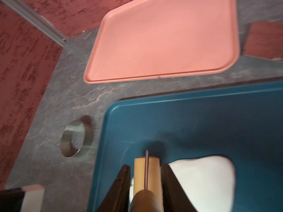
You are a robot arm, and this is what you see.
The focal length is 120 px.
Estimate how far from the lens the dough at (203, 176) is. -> About 16.5 cm.
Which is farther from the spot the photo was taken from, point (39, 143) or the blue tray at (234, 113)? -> Point (39, 143).
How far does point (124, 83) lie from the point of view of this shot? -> About 30.3 cm.
